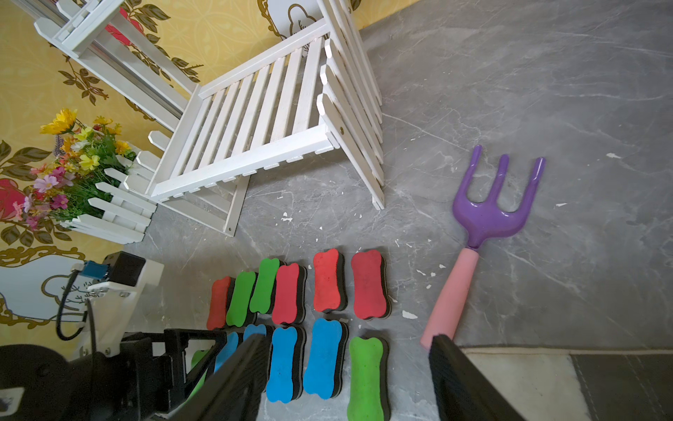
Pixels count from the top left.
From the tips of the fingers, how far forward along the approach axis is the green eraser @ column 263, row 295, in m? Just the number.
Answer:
0.174
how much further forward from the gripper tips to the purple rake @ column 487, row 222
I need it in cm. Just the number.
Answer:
15.8
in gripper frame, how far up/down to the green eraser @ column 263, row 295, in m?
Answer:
down 0.147
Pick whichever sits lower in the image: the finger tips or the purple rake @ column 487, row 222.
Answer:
the finger tips
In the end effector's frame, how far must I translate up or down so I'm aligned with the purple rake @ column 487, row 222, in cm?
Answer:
down 3.3
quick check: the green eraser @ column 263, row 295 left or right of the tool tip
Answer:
left
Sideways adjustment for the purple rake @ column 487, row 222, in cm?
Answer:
right 15.0
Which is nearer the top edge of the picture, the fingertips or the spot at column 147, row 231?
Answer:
the spot at column 147, row 231
